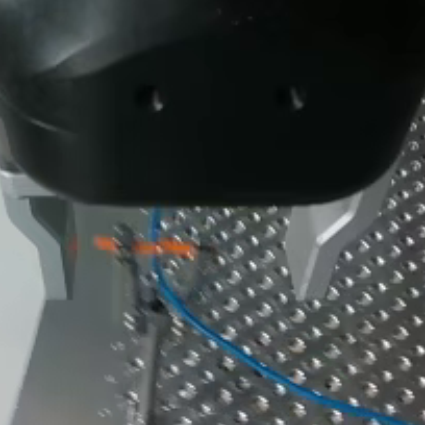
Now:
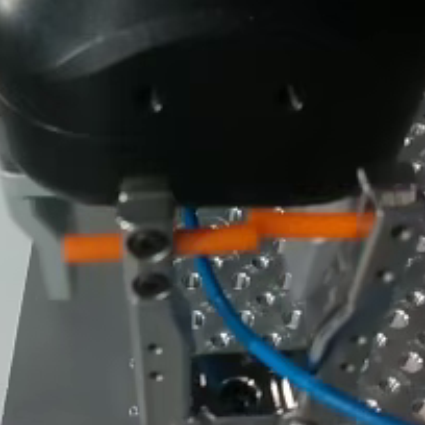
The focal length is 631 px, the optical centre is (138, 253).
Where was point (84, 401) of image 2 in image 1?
[93, 304]
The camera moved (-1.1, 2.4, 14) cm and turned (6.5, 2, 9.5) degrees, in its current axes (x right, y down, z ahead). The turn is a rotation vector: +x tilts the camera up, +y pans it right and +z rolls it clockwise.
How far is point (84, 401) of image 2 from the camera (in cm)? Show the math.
Match in image 1: (93, 304)
Lens distortion: small
Without the rotation = (93, 304) rotated by (-6.5, -2, -9.5) degrees = (85, 386)
Shift in y = 386 - 401 = -15 px
Pixels from centre = 386 - 253 = 133 px
Depth = (focal length * move down - pixels from centre * move ahead) / shift = (631 * 2.4 - 133 * 14) / (-15) = (1514.4 - 1862) / (-15) = -347.6 / (-15) = 23.2 cm
